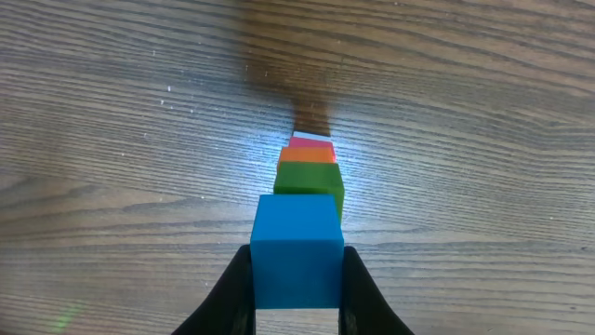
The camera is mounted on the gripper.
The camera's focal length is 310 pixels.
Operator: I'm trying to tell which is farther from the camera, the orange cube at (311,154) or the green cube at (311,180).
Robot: orange cube
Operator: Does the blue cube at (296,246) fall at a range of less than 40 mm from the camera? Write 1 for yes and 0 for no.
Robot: 0
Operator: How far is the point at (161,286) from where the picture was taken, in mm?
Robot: 261
